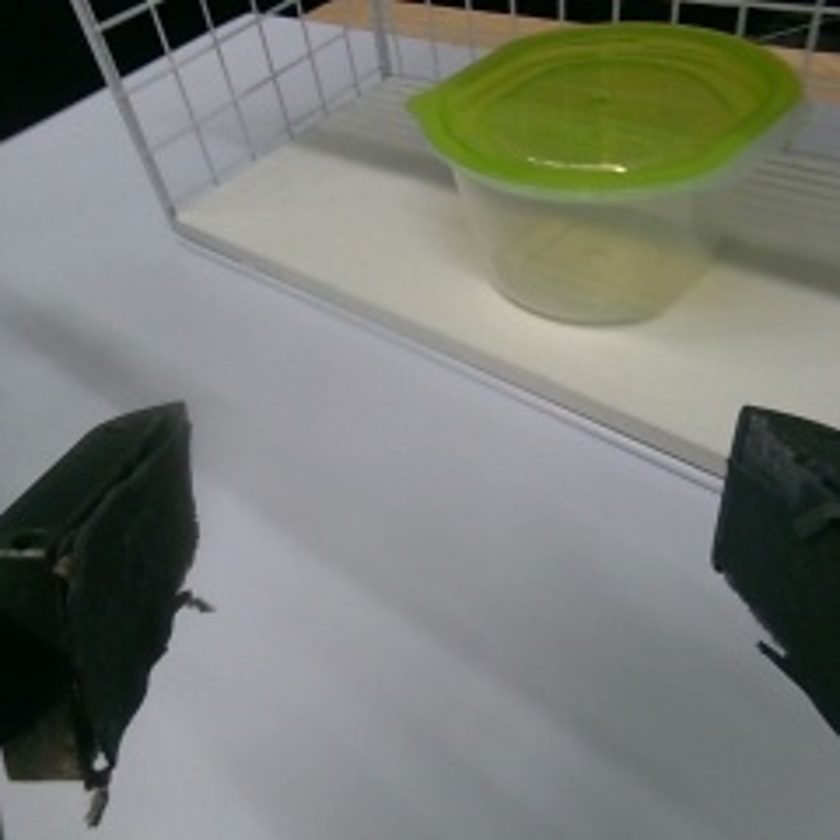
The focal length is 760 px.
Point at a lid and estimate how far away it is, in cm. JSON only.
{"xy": [610, 106], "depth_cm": 23.3}
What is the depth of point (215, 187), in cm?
36.7
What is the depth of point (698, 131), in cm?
20.9
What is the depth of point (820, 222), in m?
0.27
